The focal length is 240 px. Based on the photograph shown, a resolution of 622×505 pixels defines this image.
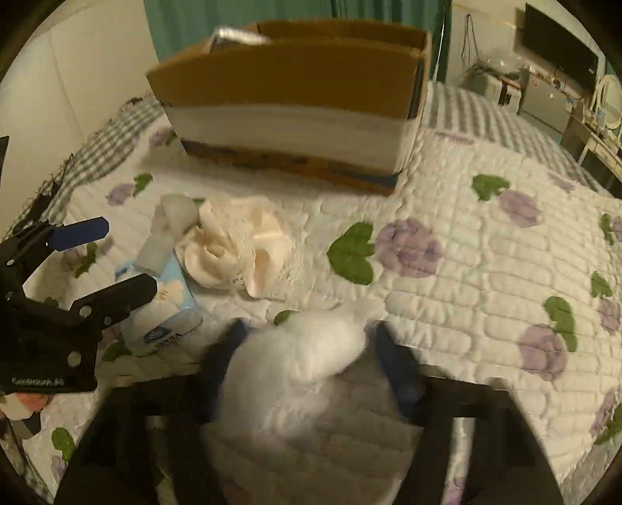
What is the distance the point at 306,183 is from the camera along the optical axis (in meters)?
0.189

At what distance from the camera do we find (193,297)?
0.436ft

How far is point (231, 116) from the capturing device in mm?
147

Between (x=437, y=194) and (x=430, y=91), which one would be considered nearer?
(x=437, y=194)

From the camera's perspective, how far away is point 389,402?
3.79 inches

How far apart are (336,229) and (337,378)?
0.096 m

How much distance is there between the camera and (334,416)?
0.094 meters

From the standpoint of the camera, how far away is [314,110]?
12.5cm

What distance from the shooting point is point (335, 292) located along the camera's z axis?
139 mm

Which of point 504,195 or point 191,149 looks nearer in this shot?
point 504,195

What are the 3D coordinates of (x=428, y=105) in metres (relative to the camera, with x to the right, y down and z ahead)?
(0.155, -0.203, 0.237)

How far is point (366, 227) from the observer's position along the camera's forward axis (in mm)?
157

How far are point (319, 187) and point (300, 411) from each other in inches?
6.14

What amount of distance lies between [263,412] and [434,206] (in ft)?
0.549

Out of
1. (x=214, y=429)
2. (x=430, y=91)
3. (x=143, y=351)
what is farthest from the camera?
(x=430, y=91)

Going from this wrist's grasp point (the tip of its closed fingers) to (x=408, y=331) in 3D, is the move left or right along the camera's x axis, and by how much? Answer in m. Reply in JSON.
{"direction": "right", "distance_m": 0.052}

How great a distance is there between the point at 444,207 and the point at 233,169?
0.187 m

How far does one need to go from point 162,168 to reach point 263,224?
0.652 ft

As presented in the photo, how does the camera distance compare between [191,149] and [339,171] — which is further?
[191,149]

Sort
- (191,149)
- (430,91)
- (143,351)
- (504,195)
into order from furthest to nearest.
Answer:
(430,91), (191,149), (504,195), (143,351)

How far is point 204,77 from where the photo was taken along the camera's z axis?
119mm

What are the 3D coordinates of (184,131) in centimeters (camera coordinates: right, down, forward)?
(-11.9, -12.2, 18.1)

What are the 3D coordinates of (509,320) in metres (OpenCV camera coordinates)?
(0.121, 0.036, 0.105)

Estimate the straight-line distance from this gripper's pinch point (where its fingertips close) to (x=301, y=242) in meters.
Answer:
0.059

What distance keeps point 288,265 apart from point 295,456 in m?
0.113

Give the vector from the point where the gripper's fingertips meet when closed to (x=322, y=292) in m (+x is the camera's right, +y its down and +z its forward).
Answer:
(0.006, -0.018, 0.011)

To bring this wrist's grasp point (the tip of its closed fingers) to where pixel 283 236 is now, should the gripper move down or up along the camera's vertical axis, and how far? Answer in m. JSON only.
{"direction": "up", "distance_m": 0.051}
